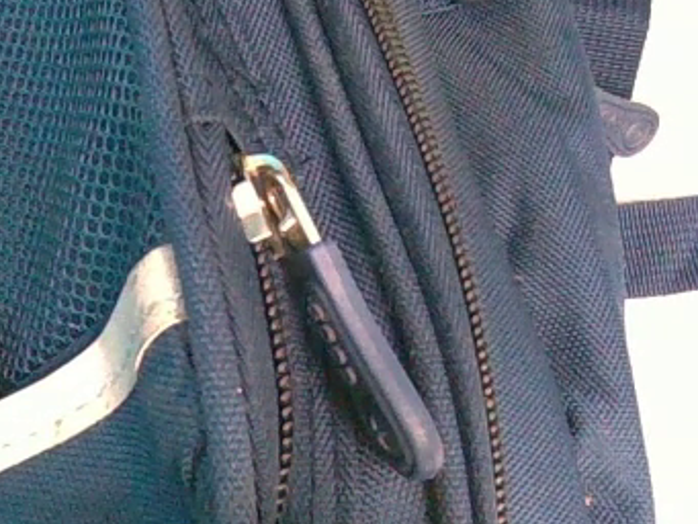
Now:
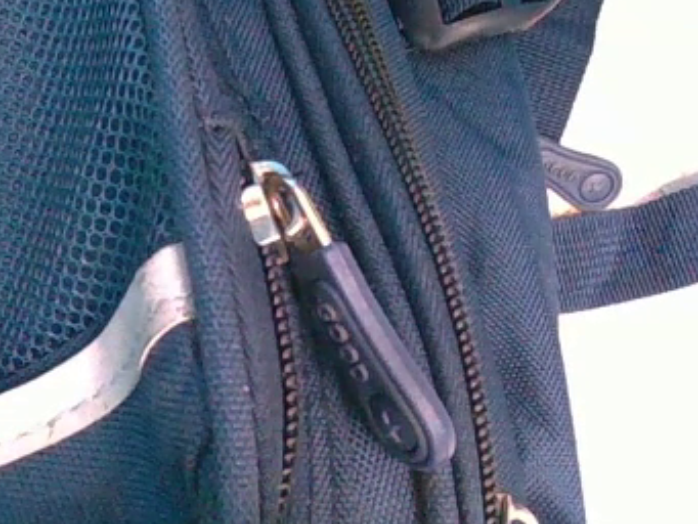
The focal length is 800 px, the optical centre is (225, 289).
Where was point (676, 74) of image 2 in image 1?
out of view
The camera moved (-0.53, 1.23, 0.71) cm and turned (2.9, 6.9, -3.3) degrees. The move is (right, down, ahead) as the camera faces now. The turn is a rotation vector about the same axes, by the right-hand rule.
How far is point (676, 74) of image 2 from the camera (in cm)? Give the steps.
Same point in image 1: out of view, so can't triangulate
Depth ~ 20.8 cm
